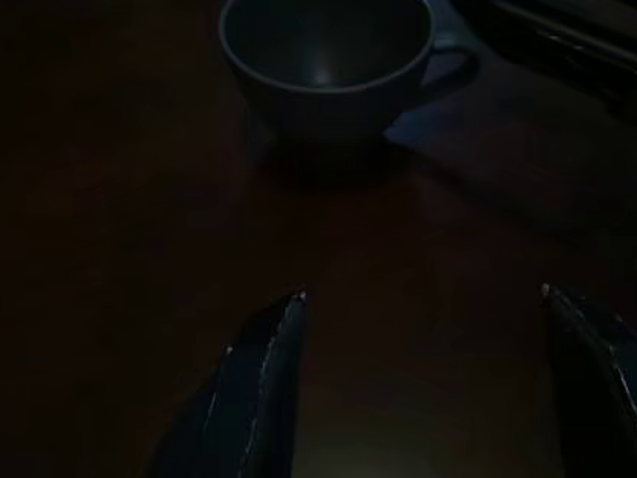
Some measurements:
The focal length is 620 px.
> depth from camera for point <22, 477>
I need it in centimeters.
Estimated at 22.4cm.
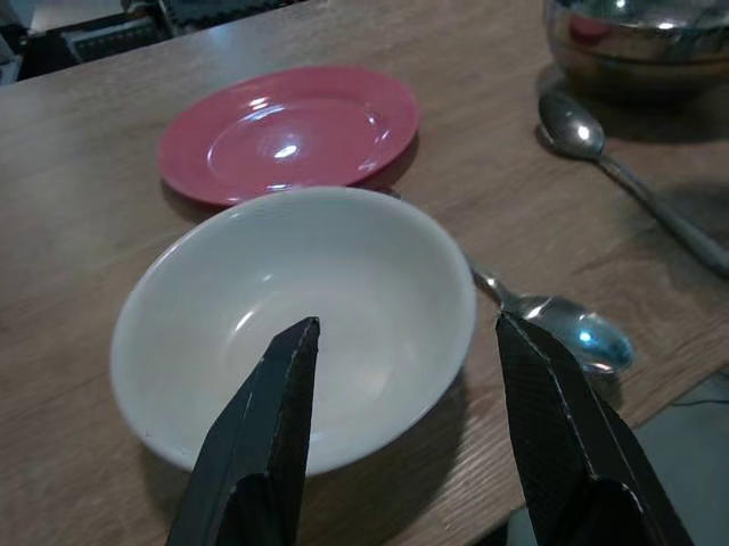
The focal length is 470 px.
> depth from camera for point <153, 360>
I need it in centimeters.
Estimated at 20.6cm.
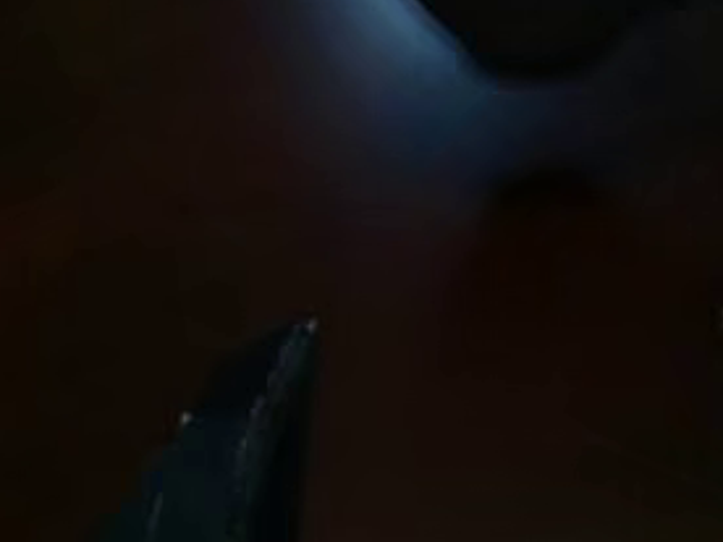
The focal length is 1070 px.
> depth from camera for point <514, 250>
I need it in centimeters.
Estimated at 28.9cm.
